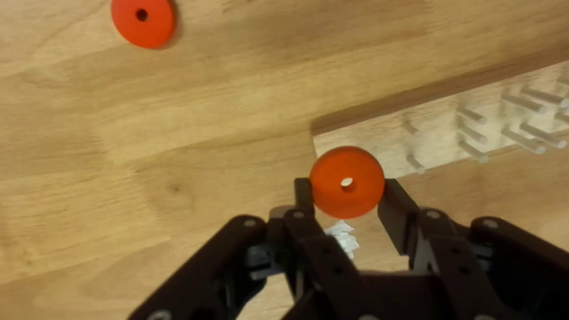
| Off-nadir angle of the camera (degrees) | 24 |
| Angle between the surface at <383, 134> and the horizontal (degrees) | 2 |
